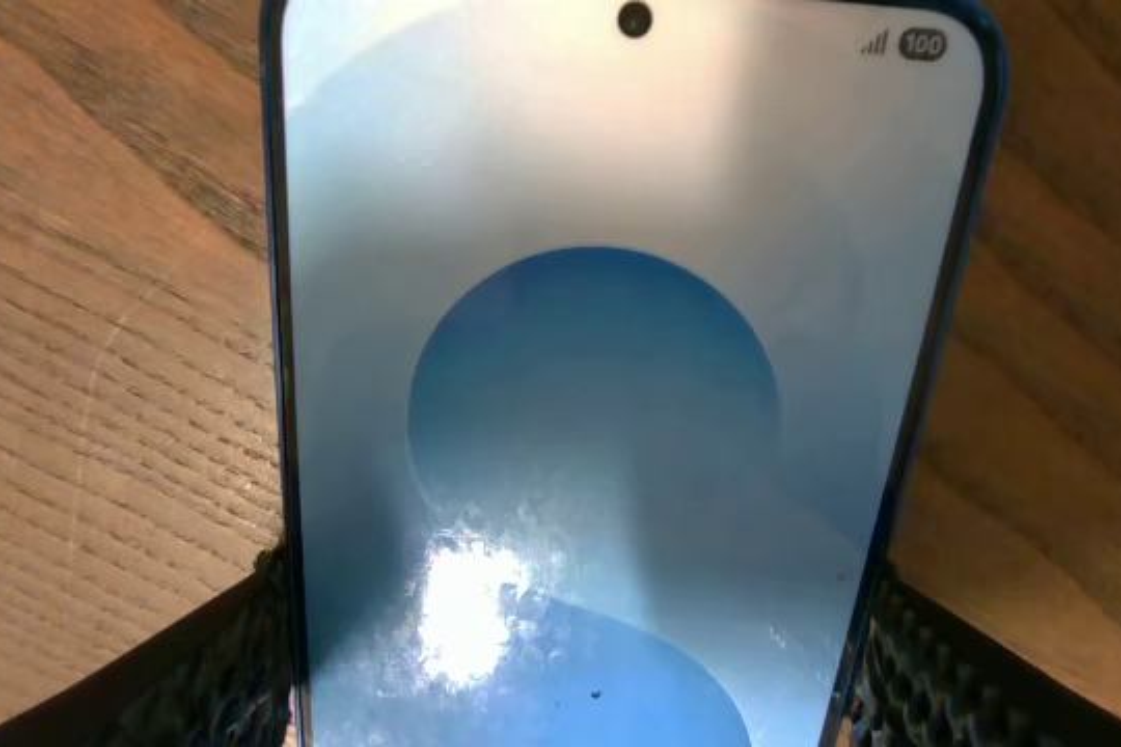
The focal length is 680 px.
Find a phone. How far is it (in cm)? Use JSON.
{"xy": [623, 200], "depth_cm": 7.1}
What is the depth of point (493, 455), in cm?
8.1
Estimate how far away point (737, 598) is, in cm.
8.5
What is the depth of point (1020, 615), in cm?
9.6
